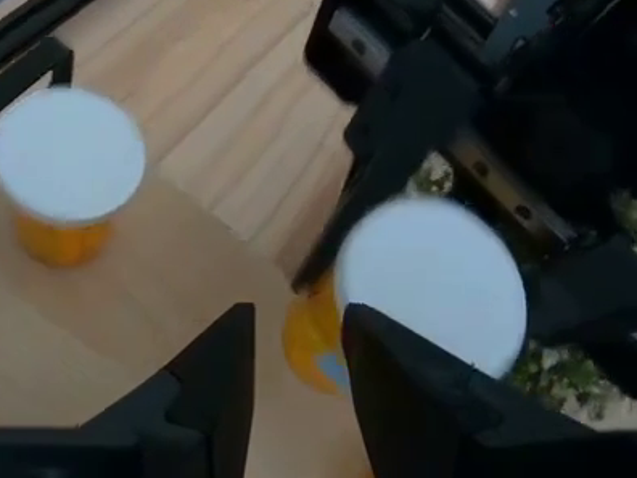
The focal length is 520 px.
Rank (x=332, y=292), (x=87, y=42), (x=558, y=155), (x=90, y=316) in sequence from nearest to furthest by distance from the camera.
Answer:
1. (x=332, y=292)
2. (x=558, y=155)
3. (x=90, y=316)
4. (x=87, y=42)

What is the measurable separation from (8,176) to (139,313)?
8.7 cm

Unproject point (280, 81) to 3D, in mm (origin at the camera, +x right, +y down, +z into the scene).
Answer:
(-36, -144, 476)

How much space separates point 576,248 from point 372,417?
106 millimetres

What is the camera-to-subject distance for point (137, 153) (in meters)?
0.16

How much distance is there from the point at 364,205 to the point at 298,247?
28.2cm

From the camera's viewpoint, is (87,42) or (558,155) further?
(87,42)

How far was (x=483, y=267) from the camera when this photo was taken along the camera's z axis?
5.16 inches

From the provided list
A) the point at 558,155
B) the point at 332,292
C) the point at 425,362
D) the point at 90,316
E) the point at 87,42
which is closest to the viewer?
the point at 425,362

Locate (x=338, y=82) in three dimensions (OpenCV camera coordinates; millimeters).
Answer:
(7, -59, 199)

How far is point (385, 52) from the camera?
17.9cm

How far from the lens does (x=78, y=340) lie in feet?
0.65

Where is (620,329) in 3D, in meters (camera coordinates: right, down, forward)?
(0.090, 0.027, 0.165)

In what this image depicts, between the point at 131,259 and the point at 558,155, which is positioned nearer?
the point at 558,155

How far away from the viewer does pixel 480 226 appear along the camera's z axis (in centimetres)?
13.7

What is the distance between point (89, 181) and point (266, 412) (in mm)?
129

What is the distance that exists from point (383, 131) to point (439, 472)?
109mm

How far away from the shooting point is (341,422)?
24.4 centimetres

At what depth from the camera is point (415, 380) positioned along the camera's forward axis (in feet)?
0.24

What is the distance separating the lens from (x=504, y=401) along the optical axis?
0.07 meters

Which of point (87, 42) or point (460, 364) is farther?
point (87, 42)

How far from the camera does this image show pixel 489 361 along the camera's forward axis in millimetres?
120

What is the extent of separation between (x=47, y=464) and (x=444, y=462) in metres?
0.05
